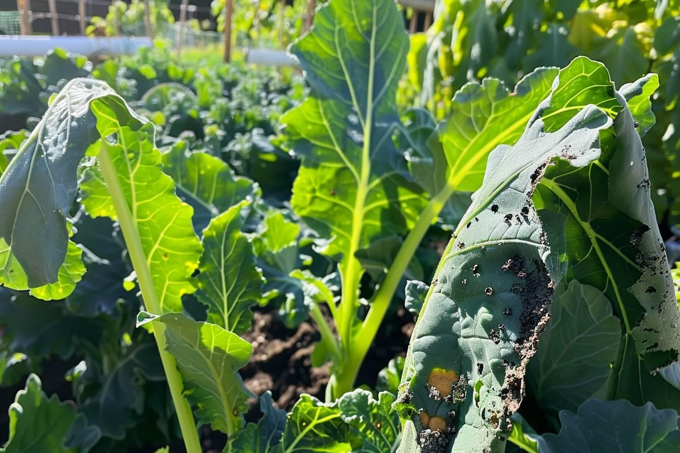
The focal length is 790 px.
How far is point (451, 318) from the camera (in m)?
0.44
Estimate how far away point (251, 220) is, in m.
0.77
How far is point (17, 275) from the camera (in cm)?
46.7
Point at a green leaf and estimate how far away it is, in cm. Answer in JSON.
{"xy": [147, 209], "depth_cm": 57.7}
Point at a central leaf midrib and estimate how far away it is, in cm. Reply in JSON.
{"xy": [593, 242], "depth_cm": 47.5}
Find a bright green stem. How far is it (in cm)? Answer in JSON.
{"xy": [386, 296], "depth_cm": 69.9}
